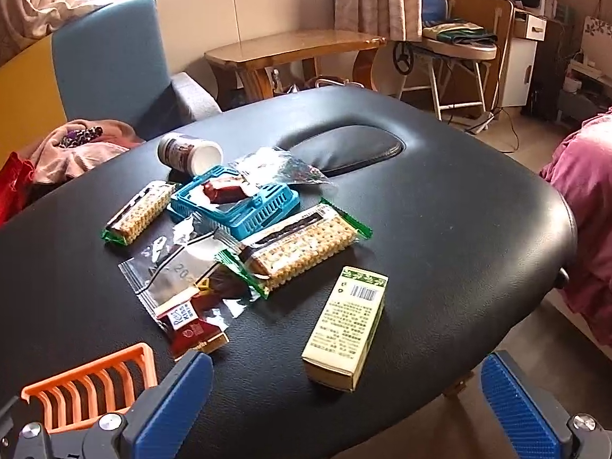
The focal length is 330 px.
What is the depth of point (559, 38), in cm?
148.6
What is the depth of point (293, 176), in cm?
32.5
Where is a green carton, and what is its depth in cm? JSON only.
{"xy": [347, 327], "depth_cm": 18.8}
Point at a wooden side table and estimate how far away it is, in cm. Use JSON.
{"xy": [290, 48], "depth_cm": 86.8}
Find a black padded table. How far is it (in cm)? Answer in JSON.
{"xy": [453, 213], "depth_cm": 31.3}
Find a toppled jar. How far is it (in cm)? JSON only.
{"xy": [188, 151], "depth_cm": 34.1}
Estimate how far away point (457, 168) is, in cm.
37.5
